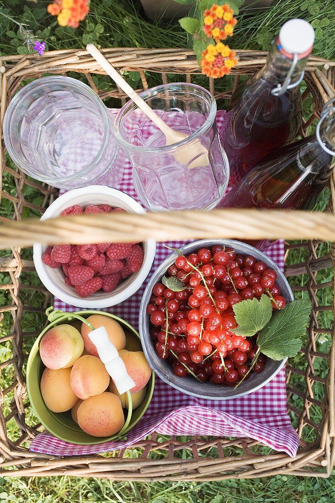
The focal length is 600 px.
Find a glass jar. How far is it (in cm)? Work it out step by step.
Pixel: (163, 158)
Edges: (158, 86), (188, 209)
Apparent size = sqrt((188 - 158)**2 + (209 - 86)**2) = 127 px
Real size ~ 15.4 cm
Depth = focal length * real size / apparent size = 600 * 15.4 / 127 = 72.8 cm
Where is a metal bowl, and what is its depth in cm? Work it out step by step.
Pixel: (188, 380)
Edges: (198, 396), (220, 239)
Apparent size = sqrt((220 - 198)**2 + (396 - 239)**2) = 159 px
Real size ~ 18.3 cm
Depth = focal length * real size / apparent size = 600 * 18.3 / 159 = 69.1 cm
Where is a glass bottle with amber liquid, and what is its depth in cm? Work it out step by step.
Pixel: (269, 102)
Edges: (231, 184), (304, 20)
Apparent size = sqrt((304 - 231)**2 + (184 - 20)**2) = 180 px
Real size ~ 20.6 cm
Depth = focal length * real size / apparent size = 600 * 20.6 / 180 = 68.7 cm
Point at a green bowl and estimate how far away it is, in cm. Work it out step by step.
Pixel: (65, 419)
Edges: (48, 325), (93, 444)
Apparent size = sqrt((93 - 48)**2 + (444 - 325)**2) = 127 px
Real size ~ 15.0 cm
Depth = focal length * real size / apparent size = 600 * 15.0 / 127 = 70.9 cm
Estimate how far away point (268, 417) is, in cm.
75.4
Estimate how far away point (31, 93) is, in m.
0.731
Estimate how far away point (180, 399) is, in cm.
76.8
